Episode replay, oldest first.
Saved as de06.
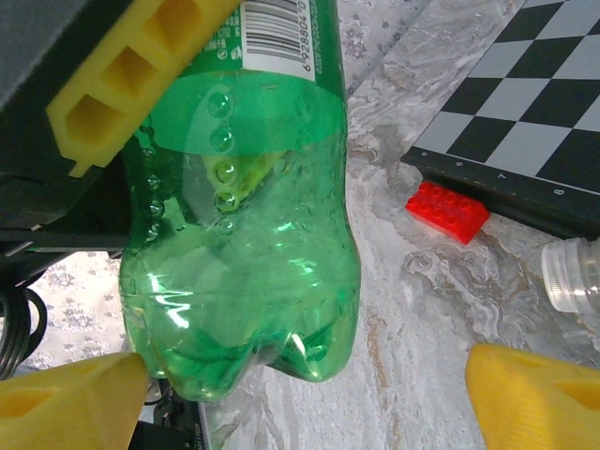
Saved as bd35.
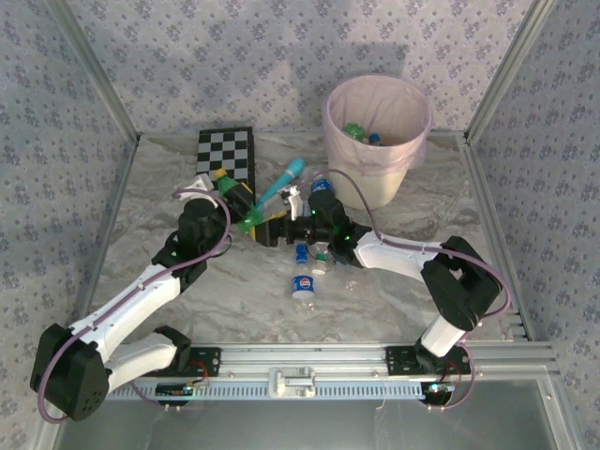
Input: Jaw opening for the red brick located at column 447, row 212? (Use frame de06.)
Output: About 34 mm
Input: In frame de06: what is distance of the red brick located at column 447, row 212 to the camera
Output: About 296 mm
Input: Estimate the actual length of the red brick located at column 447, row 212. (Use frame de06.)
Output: About 63 mm
